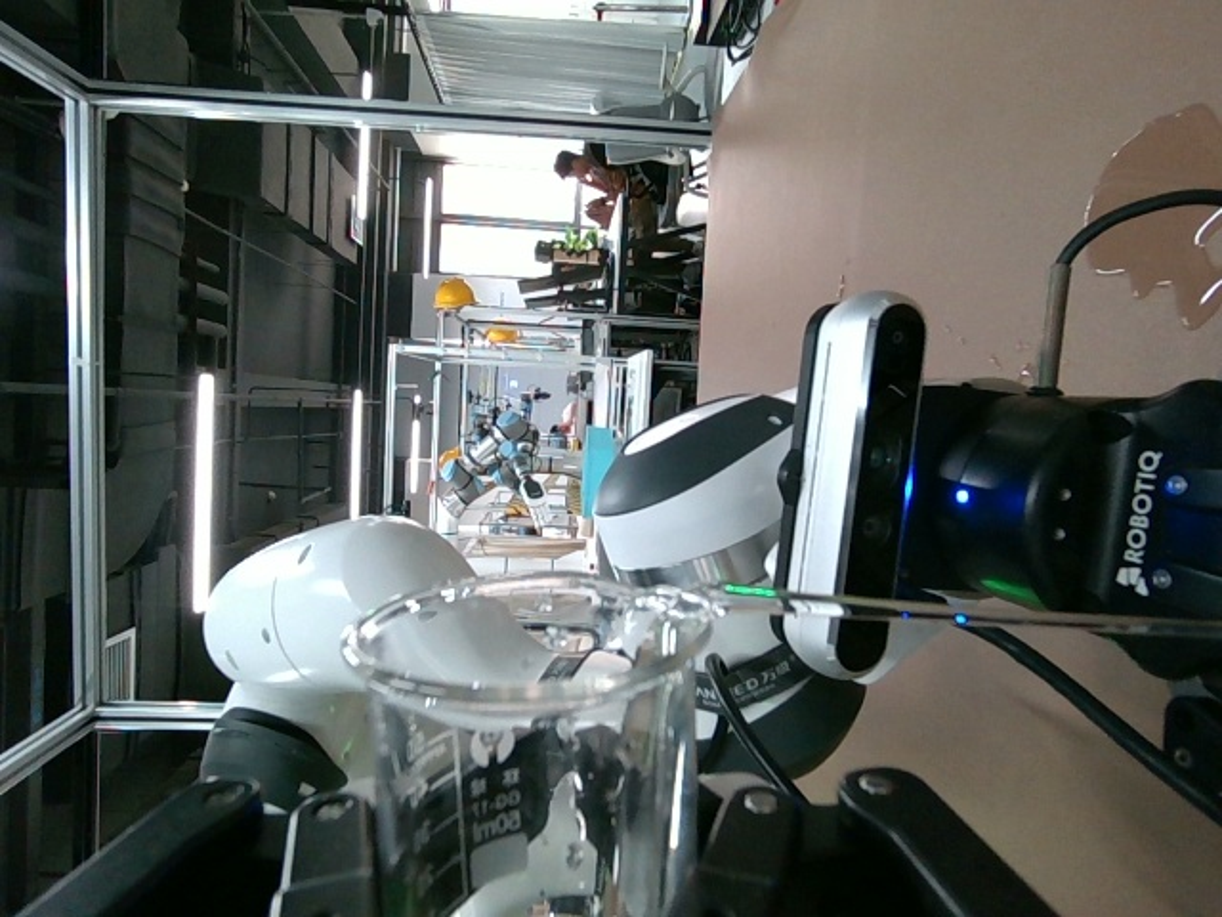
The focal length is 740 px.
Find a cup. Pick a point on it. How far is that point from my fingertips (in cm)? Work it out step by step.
Where the fingertips would meet: pixel (566, 730), depth ≈ 16.4 cm
Cup: pixel (531, 698), depth ≈ 10.1 cm
Ahead = object depth − fingertip depth = 10.1 − 16.4 = -6.3 cm
Right of the fingertips ≈ -0.1 cm
Down from the fingertips ≈ -2.7 cm
Straight-line distance = √(ahead² + right² + down²) = √((-6.3)² + (-0.1)² + (-2.7)²) = 6.9 cm
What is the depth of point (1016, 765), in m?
0.43
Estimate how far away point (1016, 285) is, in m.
0.46
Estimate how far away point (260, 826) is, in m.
0.10
